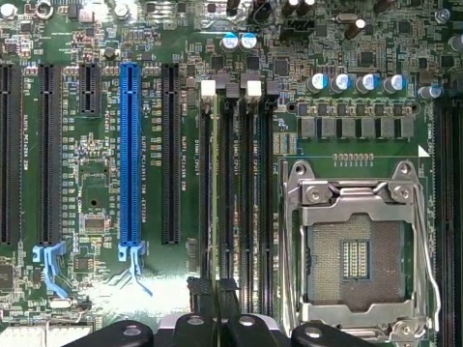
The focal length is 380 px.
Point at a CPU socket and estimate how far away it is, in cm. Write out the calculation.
Location: (357, 262)
Opposite edges: (282, 258), (429, 258)
Span in the image = 429 − 282 = 147 px
Real span ≈ 7.6 cm
Depth = focal length × real span ÷ span in the image = 380 × 7.6 ÷ 147 = 19.6 cm
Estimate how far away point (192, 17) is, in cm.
20.0
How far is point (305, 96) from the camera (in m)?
0.201
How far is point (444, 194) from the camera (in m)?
0.199
